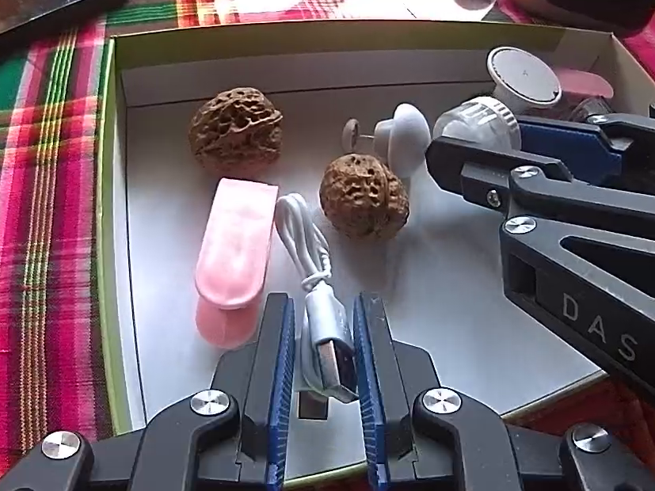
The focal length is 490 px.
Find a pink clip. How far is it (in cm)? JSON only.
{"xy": [230, 272], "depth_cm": 11.9}
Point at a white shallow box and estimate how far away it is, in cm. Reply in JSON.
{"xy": [327, 71], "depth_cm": 19.2}
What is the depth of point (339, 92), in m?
0.201
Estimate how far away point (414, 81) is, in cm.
20.9
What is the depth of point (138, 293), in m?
0.136
